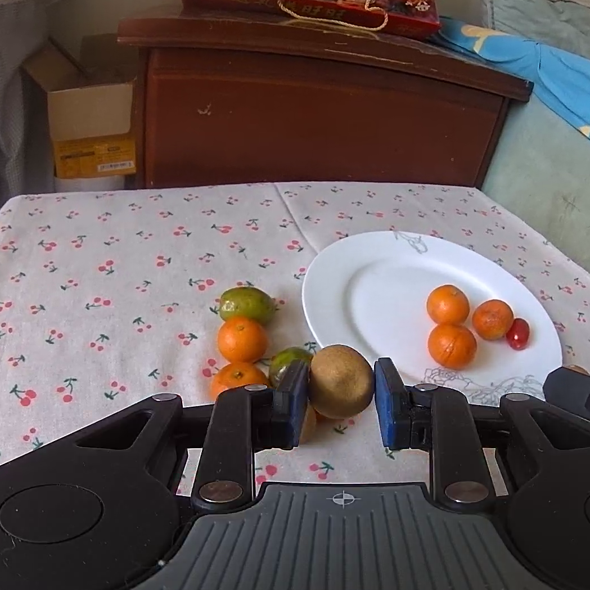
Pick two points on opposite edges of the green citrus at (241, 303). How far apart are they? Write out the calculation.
True size ≈ 3.7 cm
Edges: (219, 301), (276, 308)
Size in the image = √((276 - 219)² + (308 - 301)²) = 57 px
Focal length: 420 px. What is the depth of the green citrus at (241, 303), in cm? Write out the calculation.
Depth = focal length · true size / size in the image = 420 · 3.7 / 57 = 27.3 cm
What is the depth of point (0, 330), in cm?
20.6
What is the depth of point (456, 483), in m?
0.063
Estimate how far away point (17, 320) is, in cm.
21.6
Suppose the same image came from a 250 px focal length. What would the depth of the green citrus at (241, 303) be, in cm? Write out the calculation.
Depth = focal length · true size / size in the image = 250 · 3.7 / 57 = 16.2 cm
